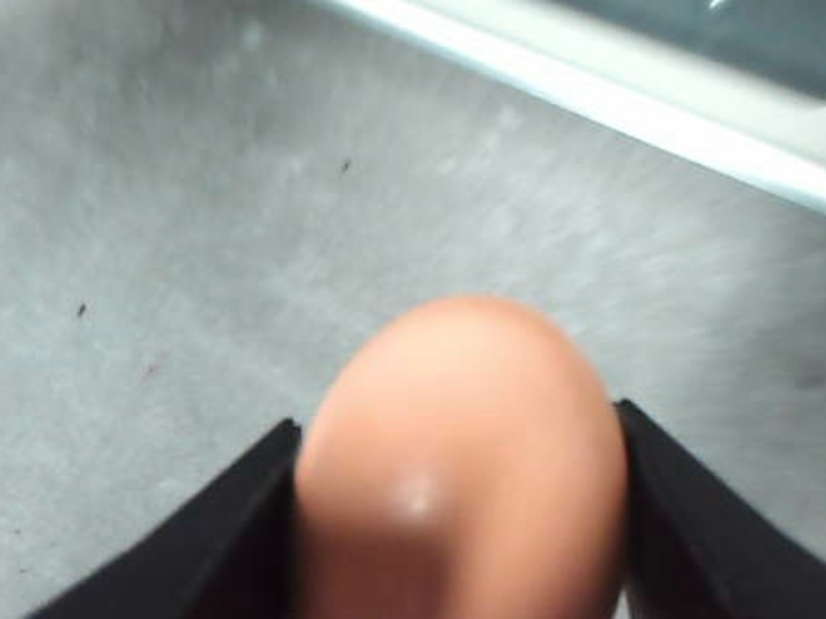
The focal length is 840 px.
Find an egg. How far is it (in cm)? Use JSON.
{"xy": [460, 478], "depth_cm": 9.1}
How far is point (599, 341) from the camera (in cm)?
29.7
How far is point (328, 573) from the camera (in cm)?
9.2
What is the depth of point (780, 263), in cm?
29.2
